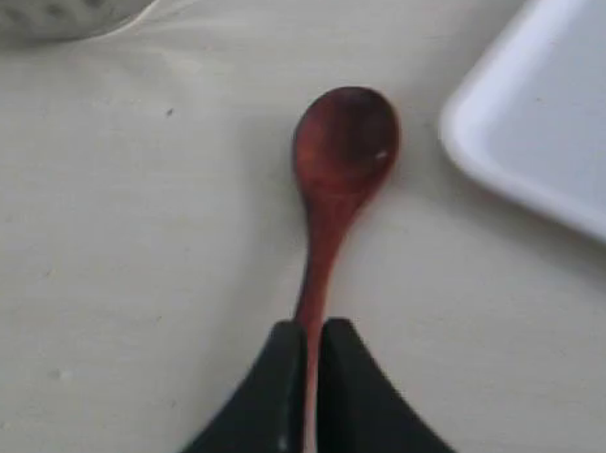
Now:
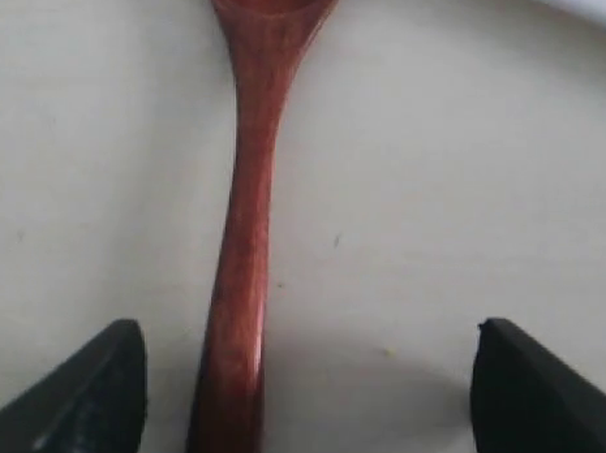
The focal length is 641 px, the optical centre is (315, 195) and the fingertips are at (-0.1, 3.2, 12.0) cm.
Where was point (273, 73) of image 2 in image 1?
[333, 231]
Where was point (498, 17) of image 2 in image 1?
[490, 213]
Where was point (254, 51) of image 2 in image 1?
[323, 217]
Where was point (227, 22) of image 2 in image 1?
[306, 198]
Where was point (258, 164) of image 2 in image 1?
[319, 285]
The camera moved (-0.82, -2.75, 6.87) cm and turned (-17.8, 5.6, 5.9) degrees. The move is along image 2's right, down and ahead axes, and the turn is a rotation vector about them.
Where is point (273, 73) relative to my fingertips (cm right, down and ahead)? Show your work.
In image 1: (333, 231)
Lens distortion: small
Without the rotation = (333, 231) rotated by (17.8, -5.6, -5.9) degrees = (263, 29)
Disparity in y = 29 - 73 = -44 px
Pixels from centre = 29 - 195 = -166 px
Depth = (focal length * move down - pixels from centre * move ahead) / disparity = (641 * (-2.75) - (-166) * 6.87) / (-44) = (-1762.75 - (-1140.42)) / (-44) = -622.33 / (-44) = 14.1 cm
Right of the camera = (x - centre x) * depth / focal length = (273 - 315) * 14.1 / 641 = -0.9 cm
Down from the camera = (y - centre y) * depth / focal length = (73 - 195) * 14.1 / 641 = -2.7 cm
Offset = (right, down, depth) - fingertips = (-0.9, -2.7, 14.1) - (-0.1, 3.2, 12.0) = (-0.8, -5.9, 2.1) cm
Is that point where the fingertips would close? no
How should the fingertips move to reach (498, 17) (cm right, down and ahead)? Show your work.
In image 1: (490, 213)
Lens distortion: small
Without the rotation = (490, 213) rotated by (17.8, -5.6, -5.9) degrees = (421, -5)
Disparity in x = 421 - 498 = -77 px
Pixels from centre = 421 - 315 = 106 px
Depth = (focal length * move right - pixels from centre * move ahead) / disparity = (641 * (-0.82) - 106 * 6.87) / (-77) = (-525.62 - 728.22) / (-77) = -1253.84 / (-77) = 16.3 cm
Right of the camera = (x - centre x) * depth / focal length = (498 - 315) * 16.3 / 641 = 4.7 cm
Down from the camera = (y - centre y) * depth / focal length = (17 - 195) * 16.3 / 641 = -4.5 cm
Offset = (right, down, depth) - fingertips = (4.7, -4.5, 16.3) - (-0.1, 3.2, 12.0) = (4.8, -7.7, 4.3) cm
Is that point where the fingertips would close? no
